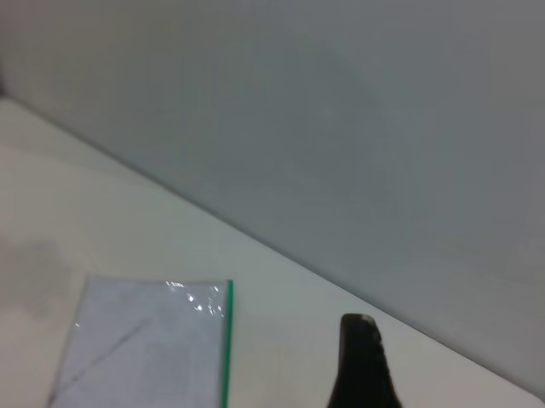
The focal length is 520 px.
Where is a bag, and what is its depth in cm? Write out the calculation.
Location: (146, 348)
Opposite edges: (66, 341), (228, 347)
Size in the image = sqrt((228 - 66)^2 + (347 - 341)^2) = 162 px
Actual size ≈ 23.1 cm
Distance = focal length * actual size / size in the image = 520 * 23.1 / 162 = 74.1 cm
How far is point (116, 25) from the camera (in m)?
0.74
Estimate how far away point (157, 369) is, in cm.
73.8
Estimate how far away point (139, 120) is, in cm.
87.0
